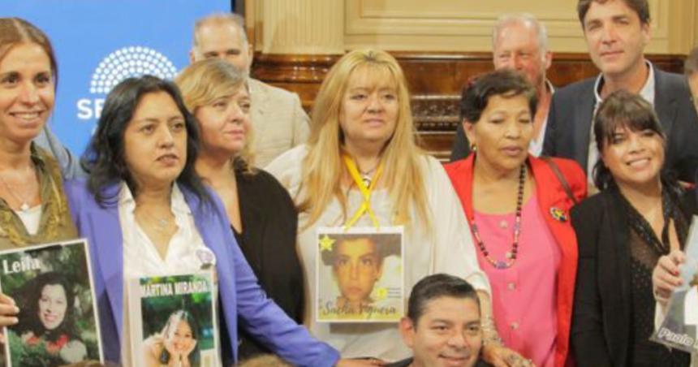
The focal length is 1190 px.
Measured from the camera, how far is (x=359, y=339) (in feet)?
10.5

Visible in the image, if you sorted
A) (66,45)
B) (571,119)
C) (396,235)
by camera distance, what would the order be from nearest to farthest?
(396,235) → (571,119) → (66,45)

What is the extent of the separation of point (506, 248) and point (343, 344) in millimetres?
528

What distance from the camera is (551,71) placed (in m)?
5.64

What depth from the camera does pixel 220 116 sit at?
3084mm

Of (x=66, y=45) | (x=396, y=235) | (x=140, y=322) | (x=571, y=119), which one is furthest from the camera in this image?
(x=66, y=45)

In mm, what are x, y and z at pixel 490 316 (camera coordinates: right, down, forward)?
(373, 349, 3117)

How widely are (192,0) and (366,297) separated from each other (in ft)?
7.90

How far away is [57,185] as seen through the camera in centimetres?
262

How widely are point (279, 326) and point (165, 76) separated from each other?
7.34ft

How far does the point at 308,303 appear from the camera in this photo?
322cm

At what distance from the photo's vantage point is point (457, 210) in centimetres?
324

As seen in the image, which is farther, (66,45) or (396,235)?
(66,45)

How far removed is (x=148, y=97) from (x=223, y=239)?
1.27ft

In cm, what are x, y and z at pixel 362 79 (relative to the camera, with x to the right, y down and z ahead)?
(4, -28, 323)

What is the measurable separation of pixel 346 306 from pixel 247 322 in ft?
0.90

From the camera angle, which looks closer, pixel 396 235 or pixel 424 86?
pixel 396 235

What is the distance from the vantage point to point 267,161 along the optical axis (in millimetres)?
4039

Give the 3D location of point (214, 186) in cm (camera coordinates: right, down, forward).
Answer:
(-36, 1, 317)

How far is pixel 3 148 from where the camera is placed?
256cm

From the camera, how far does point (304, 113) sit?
427cm

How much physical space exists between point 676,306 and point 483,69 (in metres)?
2.87
